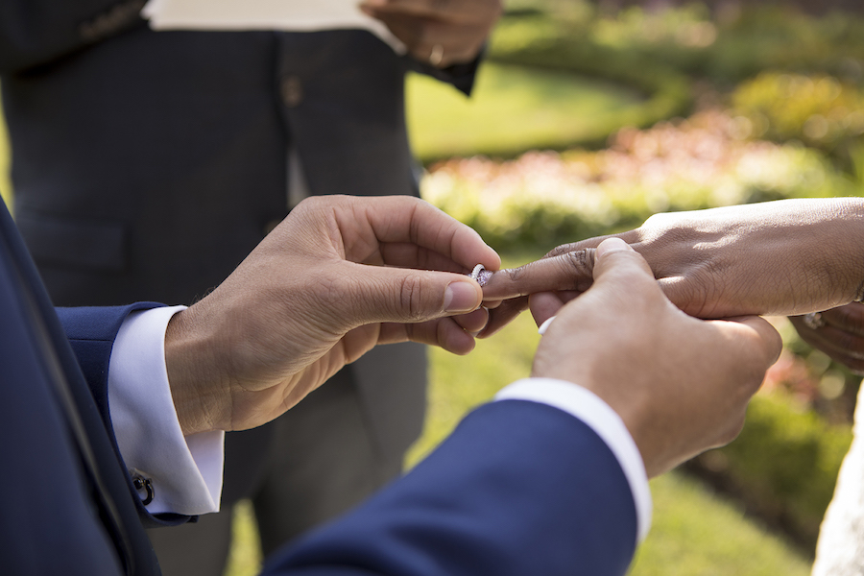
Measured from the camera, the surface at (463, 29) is 0.61 m away.
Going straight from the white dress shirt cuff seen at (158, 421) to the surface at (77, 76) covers 0.25 m.
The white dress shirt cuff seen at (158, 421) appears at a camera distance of 0.43 m.
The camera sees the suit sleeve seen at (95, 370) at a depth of 0.41 m.
